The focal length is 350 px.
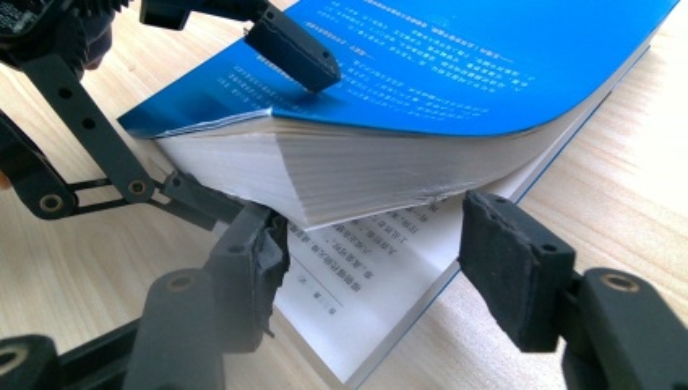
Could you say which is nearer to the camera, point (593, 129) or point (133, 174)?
point (133, 174)

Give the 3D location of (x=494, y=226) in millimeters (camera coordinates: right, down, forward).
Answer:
(36, 8, 84)

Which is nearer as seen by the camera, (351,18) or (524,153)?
(524,153)

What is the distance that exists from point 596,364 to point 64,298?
0.21 meters

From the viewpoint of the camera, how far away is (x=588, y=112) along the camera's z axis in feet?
0.58

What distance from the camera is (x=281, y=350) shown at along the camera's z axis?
0.14 metres

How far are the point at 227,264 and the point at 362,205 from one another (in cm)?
5.6

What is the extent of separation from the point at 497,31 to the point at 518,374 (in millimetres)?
163

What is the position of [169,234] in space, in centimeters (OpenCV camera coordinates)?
(-8.8, 2.0, 17.8)

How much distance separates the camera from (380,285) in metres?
0.14

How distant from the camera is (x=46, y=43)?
0.350 ft

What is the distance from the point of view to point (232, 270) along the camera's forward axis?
0.231 feet

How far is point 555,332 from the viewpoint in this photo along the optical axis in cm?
7.2

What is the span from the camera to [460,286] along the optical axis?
14.7 centimetres

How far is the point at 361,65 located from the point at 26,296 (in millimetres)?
199

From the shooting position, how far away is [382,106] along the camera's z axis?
166 mm

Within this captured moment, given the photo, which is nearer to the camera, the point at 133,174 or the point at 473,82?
the point at 133,174

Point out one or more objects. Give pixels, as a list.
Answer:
- lifted block (242, 173)
